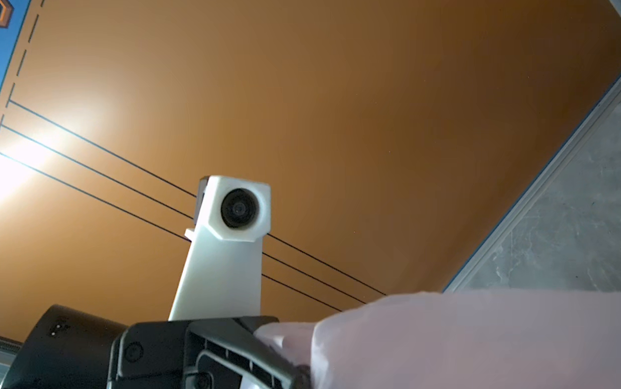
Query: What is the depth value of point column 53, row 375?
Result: 7.5 in.
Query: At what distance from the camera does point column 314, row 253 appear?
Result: 24.1 in.
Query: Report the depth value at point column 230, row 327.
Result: 5.9 in.
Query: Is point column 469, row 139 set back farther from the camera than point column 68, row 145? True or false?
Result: True.
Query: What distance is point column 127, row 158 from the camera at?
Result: 19.7 in.
